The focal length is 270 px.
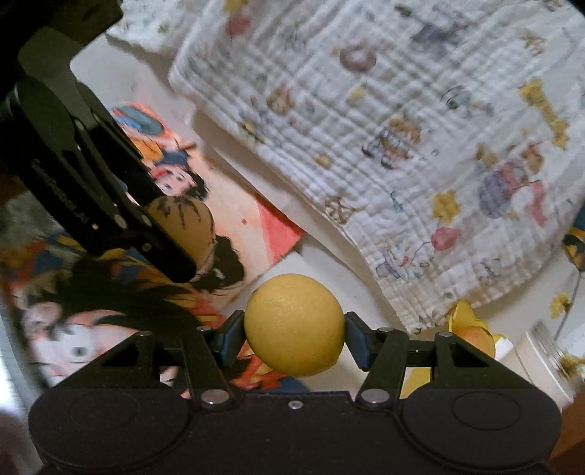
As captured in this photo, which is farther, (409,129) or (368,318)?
(368,318)

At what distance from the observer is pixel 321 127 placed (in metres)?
0.25

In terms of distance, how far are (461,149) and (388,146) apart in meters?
0.07

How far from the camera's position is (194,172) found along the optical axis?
1.081 ft

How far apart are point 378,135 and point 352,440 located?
24.9cm

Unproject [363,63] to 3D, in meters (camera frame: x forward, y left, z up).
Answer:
(0.211, -0.065, 0.181)

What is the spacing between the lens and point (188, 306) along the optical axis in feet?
0.65

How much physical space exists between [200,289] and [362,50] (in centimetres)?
26.8

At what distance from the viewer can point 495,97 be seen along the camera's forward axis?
167 mm

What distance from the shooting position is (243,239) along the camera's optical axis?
0.974ft

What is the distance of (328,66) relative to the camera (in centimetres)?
22.4

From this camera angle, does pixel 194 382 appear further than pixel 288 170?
No

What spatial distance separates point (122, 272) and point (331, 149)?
22.0 centimetres

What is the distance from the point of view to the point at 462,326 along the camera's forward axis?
221mm

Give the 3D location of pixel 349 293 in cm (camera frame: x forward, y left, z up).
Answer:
(32.1, -6.3, -4.9)

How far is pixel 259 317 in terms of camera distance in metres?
0.12
